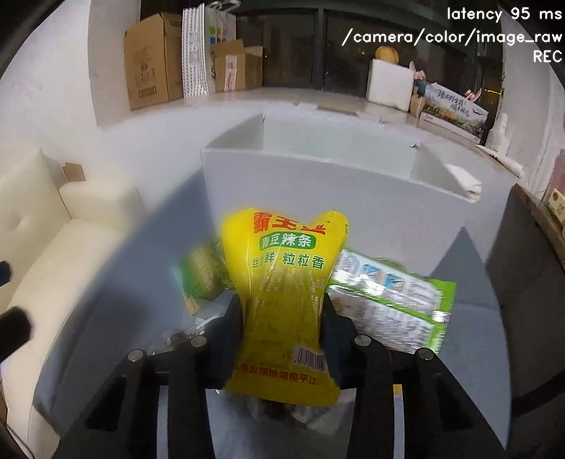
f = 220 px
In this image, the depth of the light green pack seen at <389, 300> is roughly 15.9 centimetres.
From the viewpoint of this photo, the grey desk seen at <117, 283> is 21.4 centimetres away.
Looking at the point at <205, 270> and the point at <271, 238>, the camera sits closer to the point at <271, 238>.
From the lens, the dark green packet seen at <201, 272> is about 21.0 centimetres away.
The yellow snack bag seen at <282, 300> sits 10.7 centimetres from the camera.
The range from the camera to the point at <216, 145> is 21.8 centimetres.
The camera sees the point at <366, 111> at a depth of 41.9 centimetres.
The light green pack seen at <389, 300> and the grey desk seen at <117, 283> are 29.8 centimetres apart.
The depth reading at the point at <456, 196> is 15.1 centimetres.
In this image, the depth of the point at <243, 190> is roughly 21.3 centimetres.
